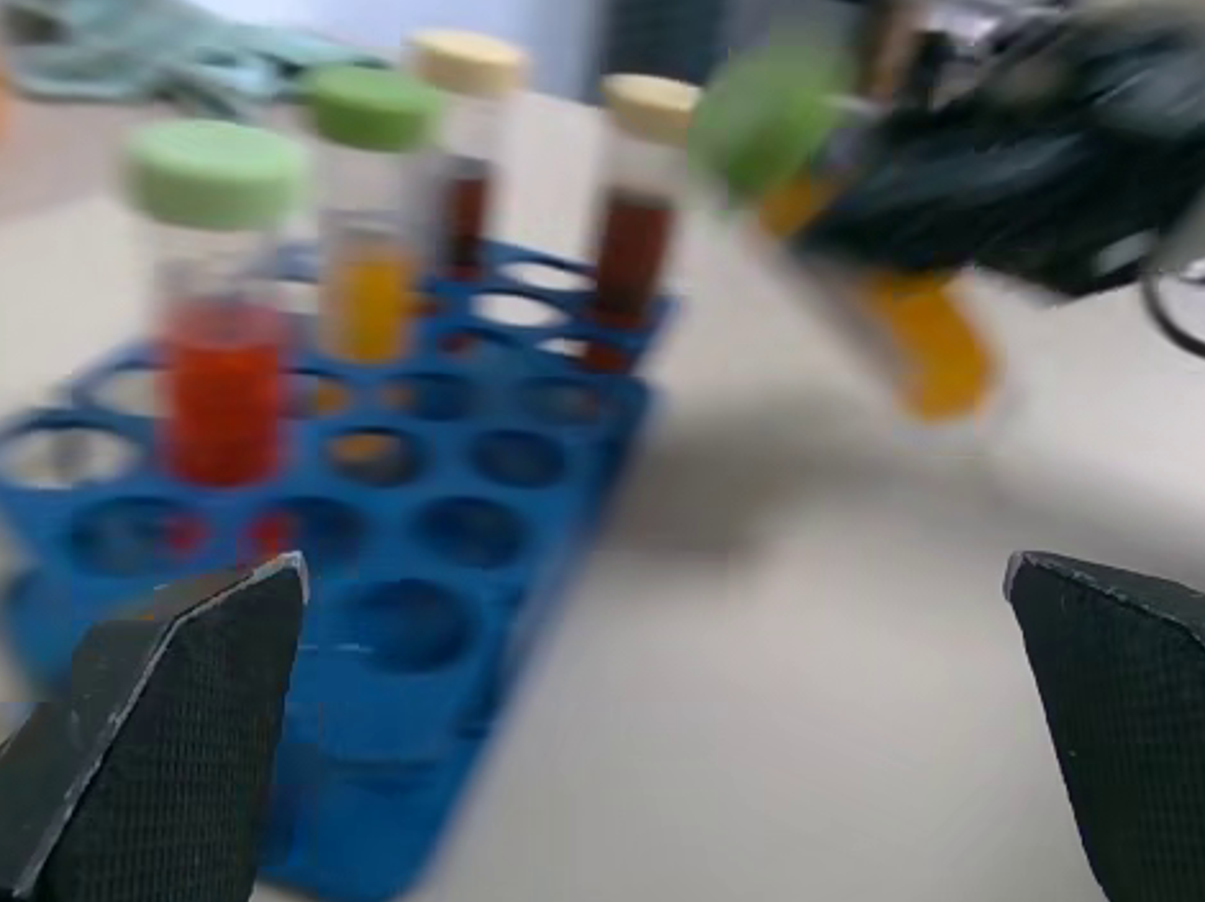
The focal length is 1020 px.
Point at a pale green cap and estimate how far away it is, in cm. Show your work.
Position in the image: (196, 175)
Opposite edges: (124, 175), (308, 175)
Span in pixels = 308 - 124 = 184 px
Actual span ≈ 3.5 cm
Depth = focal length × actual span / span in pixels = 1020 × 3.5 / 184 = 19.4 cm
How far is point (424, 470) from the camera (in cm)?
26.0
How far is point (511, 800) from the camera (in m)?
0.226
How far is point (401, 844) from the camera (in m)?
0.209
